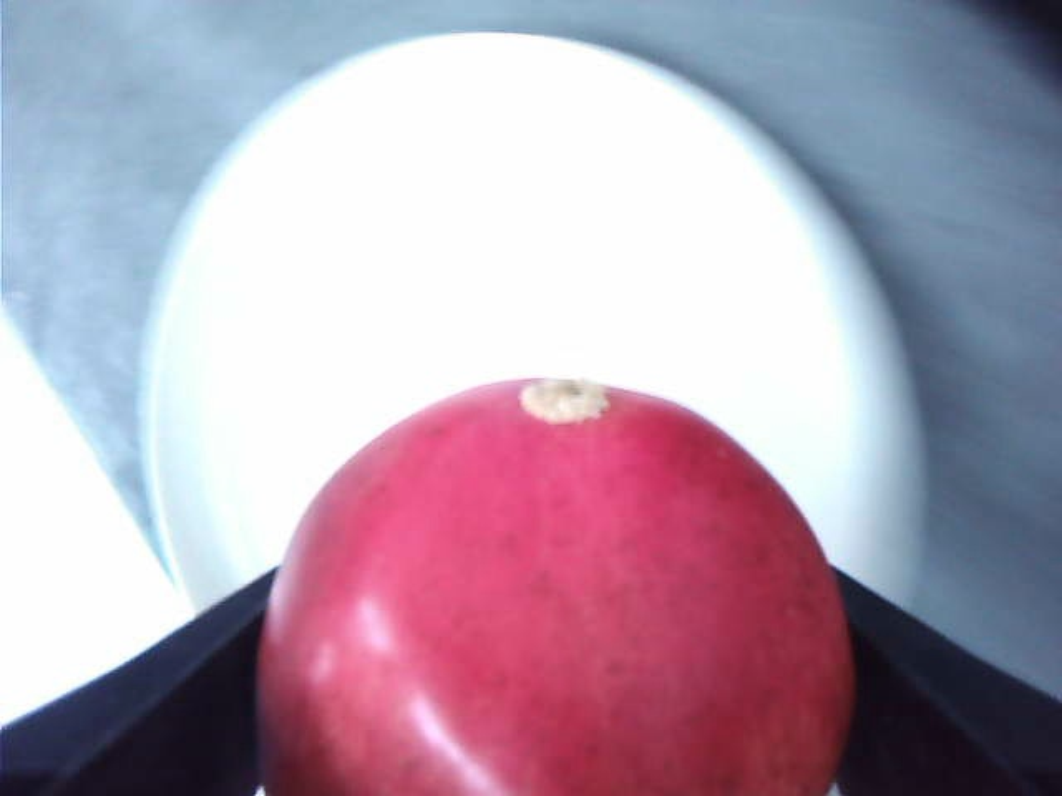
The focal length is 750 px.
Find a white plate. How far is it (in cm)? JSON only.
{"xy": [462, 211], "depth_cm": 20.9}
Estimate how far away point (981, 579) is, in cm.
17.3
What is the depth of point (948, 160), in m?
0.17
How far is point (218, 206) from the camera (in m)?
0.21
